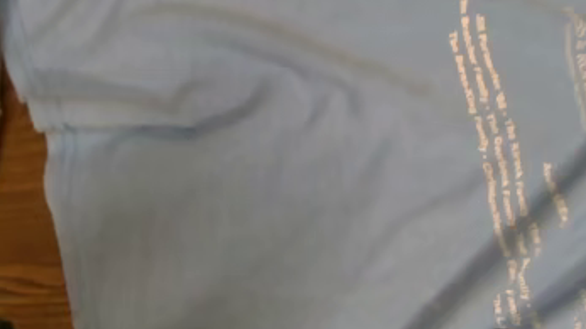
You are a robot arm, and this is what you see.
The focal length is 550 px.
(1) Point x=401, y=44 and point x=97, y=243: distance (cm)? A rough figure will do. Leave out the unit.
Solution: 21
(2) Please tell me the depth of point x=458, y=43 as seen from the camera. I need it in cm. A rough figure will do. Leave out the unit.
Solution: 32
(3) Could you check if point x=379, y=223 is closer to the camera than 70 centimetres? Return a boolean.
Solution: True
